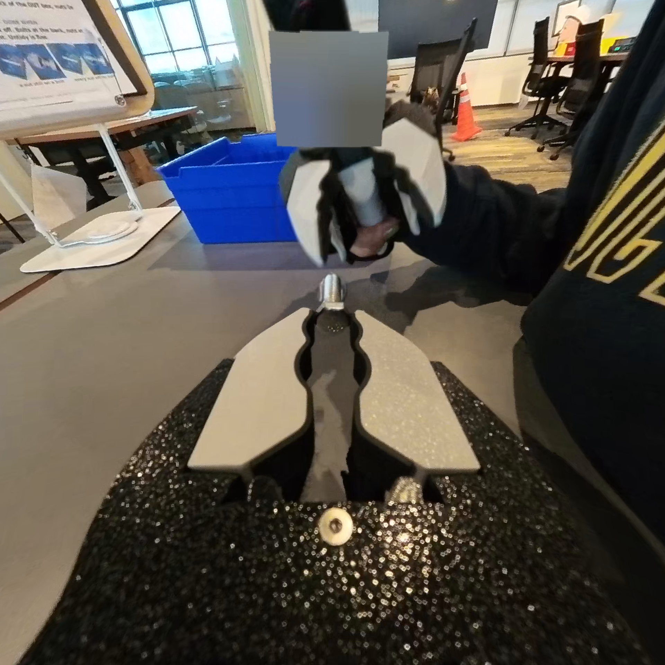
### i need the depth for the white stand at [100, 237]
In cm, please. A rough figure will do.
44 cm

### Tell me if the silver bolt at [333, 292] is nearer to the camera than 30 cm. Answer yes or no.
yes

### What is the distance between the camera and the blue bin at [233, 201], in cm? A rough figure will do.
36 cm

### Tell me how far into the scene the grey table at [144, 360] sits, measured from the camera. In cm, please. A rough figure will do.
25 cm

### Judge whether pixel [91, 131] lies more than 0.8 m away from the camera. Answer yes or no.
yes

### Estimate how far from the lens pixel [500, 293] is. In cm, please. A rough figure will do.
27 cm

